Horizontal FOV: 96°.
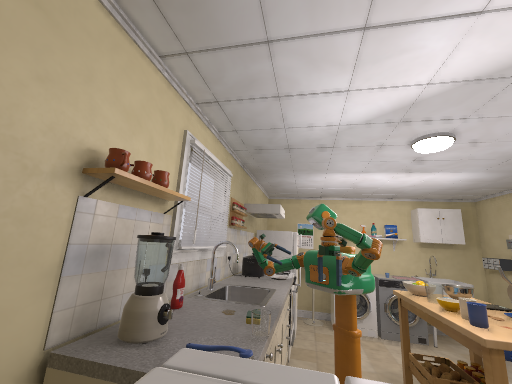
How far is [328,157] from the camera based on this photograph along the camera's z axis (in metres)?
2.418

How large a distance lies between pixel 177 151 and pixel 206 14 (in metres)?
0.736

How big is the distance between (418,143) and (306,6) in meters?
1.541

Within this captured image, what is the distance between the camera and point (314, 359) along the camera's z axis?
8.580 feet

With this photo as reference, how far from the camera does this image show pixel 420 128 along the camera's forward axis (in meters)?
1.739

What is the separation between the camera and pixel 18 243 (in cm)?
64.7

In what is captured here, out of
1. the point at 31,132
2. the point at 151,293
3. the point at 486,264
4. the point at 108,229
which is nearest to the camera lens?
the point at 31,132

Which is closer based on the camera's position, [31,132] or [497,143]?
[31,132]

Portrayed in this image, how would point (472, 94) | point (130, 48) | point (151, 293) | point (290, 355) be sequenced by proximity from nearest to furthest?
point (151, 293) → point (130, 48) → point (472, 94) → point (290, 355)

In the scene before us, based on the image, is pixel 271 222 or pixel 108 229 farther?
pixel 271 222

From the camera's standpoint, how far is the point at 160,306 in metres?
0.841

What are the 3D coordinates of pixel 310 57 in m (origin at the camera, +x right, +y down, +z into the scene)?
(0.271, -0.669, 1.138)

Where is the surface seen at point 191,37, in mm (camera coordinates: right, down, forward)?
(-301, -721, 1068)

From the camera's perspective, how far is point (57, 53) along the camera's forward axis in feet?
2.435

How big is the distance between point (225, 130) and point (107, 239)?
1302mm

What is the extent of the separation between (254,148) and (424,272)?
3.714m

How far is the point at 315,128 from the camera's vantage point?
6.011ft

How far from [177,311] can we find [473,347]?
61.74 inches

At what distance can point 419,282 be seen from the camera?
2.081 meters

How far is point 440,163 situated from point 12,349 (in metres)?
3.233

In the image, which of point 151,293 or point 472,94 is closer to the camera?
point 151,293

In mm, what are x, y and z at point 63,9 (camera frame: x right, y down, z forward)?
(-638, -605, 759)

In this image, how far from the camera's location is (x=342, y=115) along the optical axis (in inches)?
64.25
